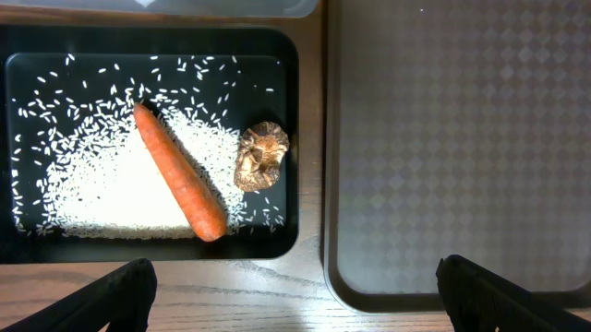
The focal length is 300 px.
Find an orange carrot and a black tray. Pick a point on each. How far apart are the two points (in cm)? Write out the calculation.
Orange carrot: pixel (204, 213), depth ≈ 25.3 cm
Black tray: pixel (245, 41), depth ≈ 26.2 cm
Difference across the image ≈ 15.2 cm
Depth difference = 26.2 - 25.3 = 0.9 cm
Straight-line distance = √(difference across the image² + depth difference²) = √(15.2² + 0.9²) = 15.2 cm
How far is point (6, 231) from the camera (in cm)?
27.0
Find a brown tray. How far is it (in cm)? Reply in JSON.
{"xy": [458, 127], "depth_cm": 28.7}
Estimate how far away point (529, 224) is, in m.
0.296
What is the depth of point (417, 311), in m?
0.286
